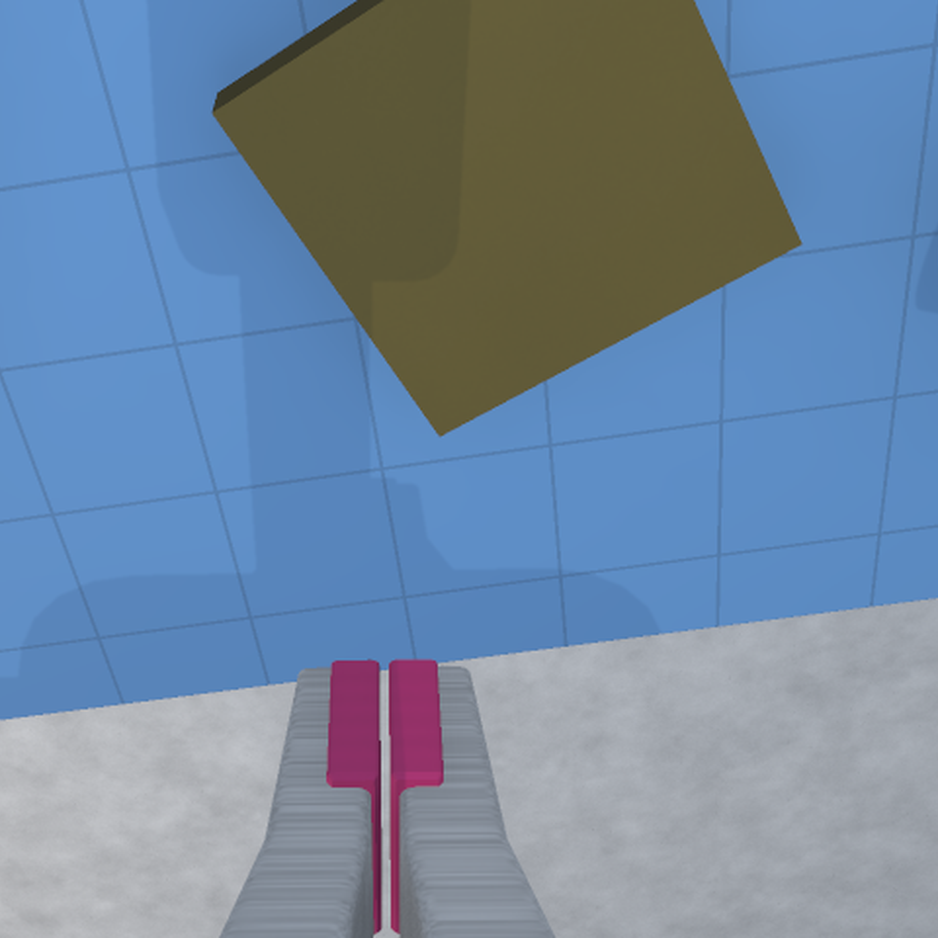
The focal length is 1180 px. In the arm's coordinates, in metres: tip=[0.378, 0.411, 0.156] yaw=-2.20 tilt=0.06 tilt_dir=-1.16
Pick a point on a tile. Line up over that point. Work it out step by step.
Tile: pixel (509, 180)
Spot straight below the gripper: (367, 376)
Offset right in the image ≈ 0.021 m
Offset up in the image ≈ 0.036 m
Image right, in the arm's axes = (cos(yaw), sin(yaw)) = (cos(-2.20), sin(-2.20)) = (-0.589, -0.808)
Image up, in the arm's axes = (-sin(yaw), cos(yaw)) = (0.808, -0.589)
Move = offset right × image right + offset up × image up = 0.021 × (-0.589, -0.808) + 0.036 × (0.808, -0.589) = (0.017, -0.038) m
Goal = tip + move = (0.378, 0.411) + (0.017, -0.038) = (0.395, 0.373) m
Distance to move = √(0.017² + (-0.038)²) = 0.042 m
Lined up to begin with (within 0.02 m)? 0.042 ≥ 0.02, so no
